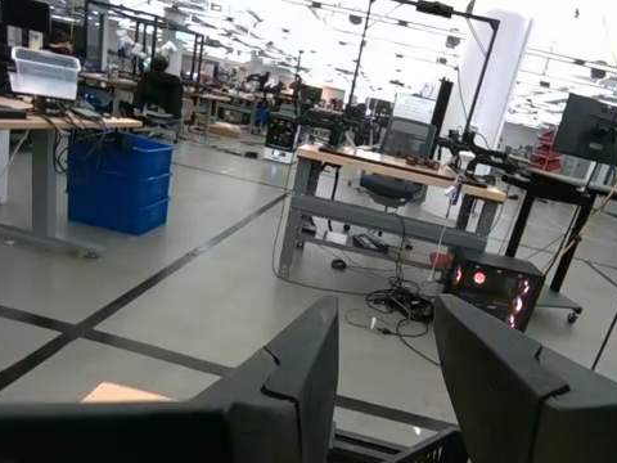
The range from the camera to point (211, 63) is five hundred seven centimetres.
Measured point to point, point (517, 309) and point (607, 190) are ninety-four centimetres apart.
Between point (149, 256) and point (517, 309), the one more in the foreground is point (517, 309).
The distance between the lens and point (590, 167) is two hundred forty-three centimetres.
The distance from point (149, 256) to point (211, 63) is three hundred twenty-six centimetres.
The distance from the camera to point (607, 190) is two hundred thirty-six centimetres.
